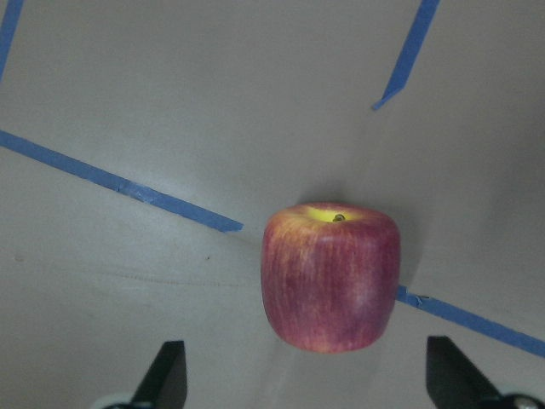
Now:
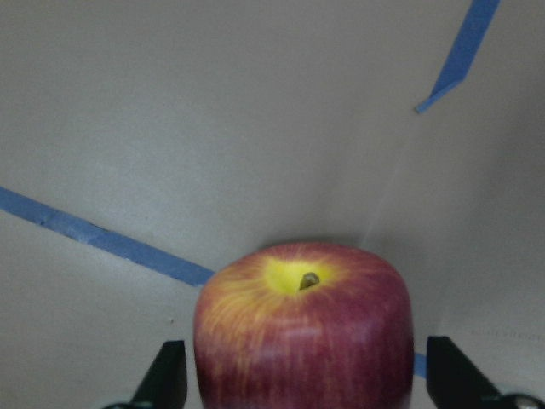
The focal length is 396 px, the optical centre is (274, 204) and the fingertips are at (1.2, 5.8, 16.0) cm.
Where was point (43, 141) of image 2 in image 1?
[119, 132]
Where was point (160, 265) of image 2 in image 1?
[200, 218]
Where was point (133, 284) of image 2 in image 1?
[181, 231]
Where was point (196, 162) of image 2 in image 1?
[225, 146]
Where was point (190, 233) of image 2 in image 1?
[221, 195]
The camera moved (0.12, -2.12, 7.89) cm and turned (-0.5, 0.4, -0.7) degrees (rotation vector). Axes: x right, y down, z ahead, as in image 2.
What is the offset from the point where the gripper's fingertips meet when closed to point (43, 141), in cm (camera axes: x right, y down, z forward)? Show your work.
Same point in image 1: (119, 132)
Lens distortion: small
Corrected for the turn = (119, 132) rotated by (0.5, -0.4, 0.7) degrees = (116, 126)
Shift in x = 116 − 43 = 73 px
Pixels from centre = 116 − 274 = -158 px
Depth = (focal length × move right − pixels from centre × move ahead) ÷ shift = (396 × 0.12 − (-158) × 7.89) ÷ 73 = (47.52 − (-1246.62)) ÷ 73 = 1294.14 ÷ 73 = 17.7 cm
Right of the camera = (x − centre x) × depth ÷ focal length = (43 − 274) × 17.7 ÷ 396 = -10.3 cm
Down from the camera = (y − centre y) × depth ÷ focal length = (141 − 204) × 17.7 ÷ 396 = -2.8 cm
From the fingertips = (right, down, depth) − fingertips = (-10.3, -2.8, 17.7) − (1.2, 5.8, 16.0) = (-11.5, -8.6, 1.7) cm
Is that point where the fingertips would close? no
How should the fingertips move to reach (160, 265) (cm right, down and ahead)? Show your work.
Same point in image 1: (200, 218)
Lens distortion: small
Corrected for the turn = (200, 218) rotated by (0.5, -0.4, 0.7) degrees = (197, 214)
Shift in y = 214 − 265 = -51 px
Pixels from centre = 214 − 204 = 10 px
Depth = (focal length × move down − pixels from centre × move ahead) ÷ shift = (396 × (-2.12) − 10 × 7.89) ÷ (-51) = (-839.52 − 78.9) ÷ (-51) = -918.42 ÷ (-51) = 18.0 cm
Right of the camera = (x − centre x) × depth ÷ focal length = (160 − 274) × 18.0 ÷ 396 = -5.2 cm
Down from the camera = (y − centre y) × depth ÷ focal length = (265 − 204) × 18.0 ÷ 396 = 2.8 cm
From the fingertips = (right, down, depth) − fingertips = (-5.2, 2.8, 18.0) − (1.2, 5.8, 16.0) = (-6.4, -3.0, 2.0) cm
Is that point where the fingertips would close? no
